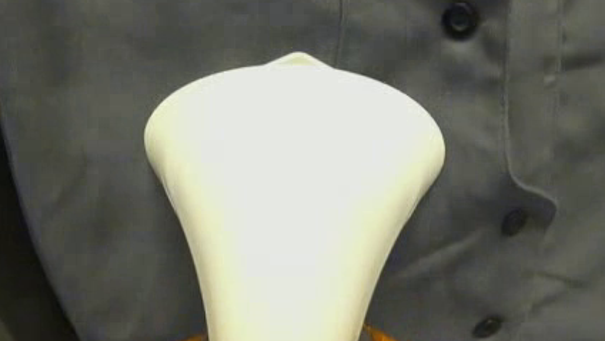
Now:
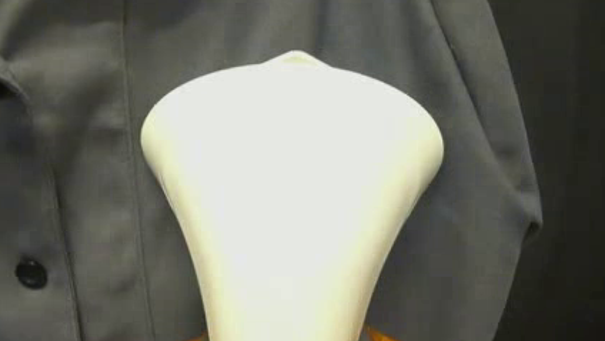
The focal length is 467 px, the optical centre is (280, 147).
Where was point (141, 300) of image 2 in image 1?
out of view
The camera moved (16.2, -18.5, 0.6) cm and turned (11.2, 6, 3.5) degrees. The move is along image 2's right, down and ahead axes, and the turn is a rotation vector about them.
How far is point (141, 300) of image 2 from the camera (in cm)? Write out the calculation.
Match in image 1: out of view, so can't triangulate
Estimated depth ~ 18.8 cm
